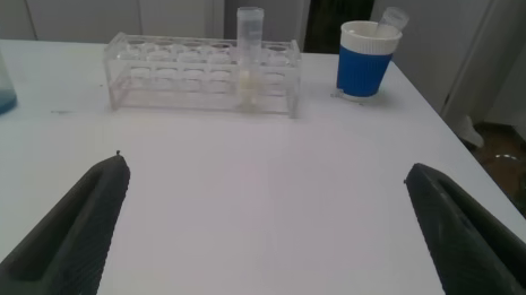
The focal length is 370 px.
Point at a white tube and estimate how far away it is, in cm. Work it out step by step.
Pixel: (249, 54)
Edges: (249, 7), (249, 111)
Apparent span = 111 - 7 = 104 px
Physical span: about 12.2 cm
Distance from the camera = focal length * physical span / apparent span = 370 * 12.2 / 104 = 43.4 cm
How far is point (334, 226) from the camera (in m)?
0.319
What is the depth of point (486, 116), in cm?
183.7
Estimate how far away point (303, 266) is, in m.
0.284
